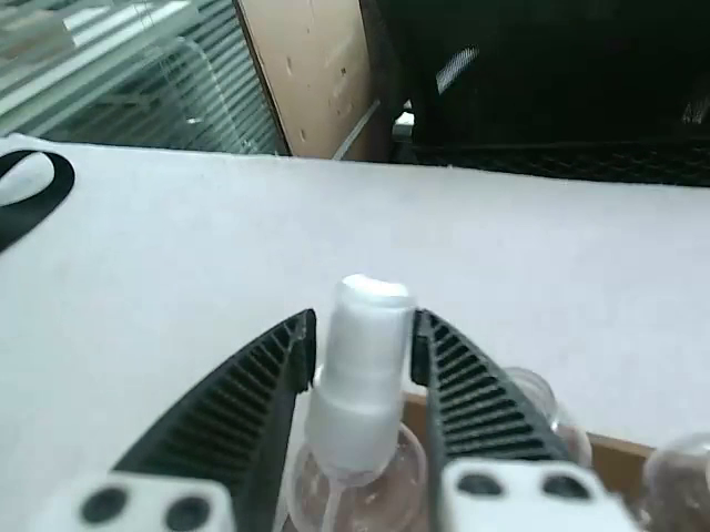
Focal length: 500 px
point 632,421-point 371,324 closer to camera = point 371,324
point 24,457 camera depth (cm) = 28.0
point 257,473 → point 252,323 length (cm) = 24.9
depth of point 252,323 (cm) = 33.3
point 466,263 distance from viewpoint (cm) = 34.2
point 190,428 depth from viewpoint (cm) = 9.3
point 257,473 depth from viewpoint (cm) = 9.0
